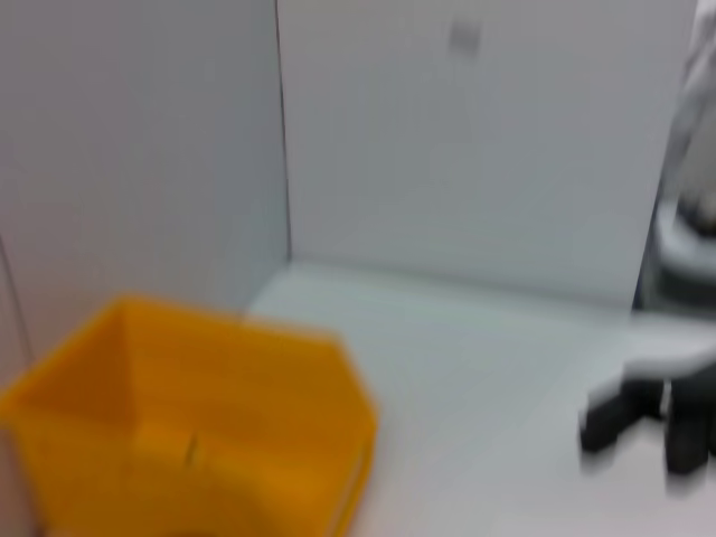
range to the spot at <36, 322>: 46.0 centimetres.
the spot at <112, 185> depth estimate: 51.5 centimetres.
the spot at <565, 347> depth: 65.3 centimetres.
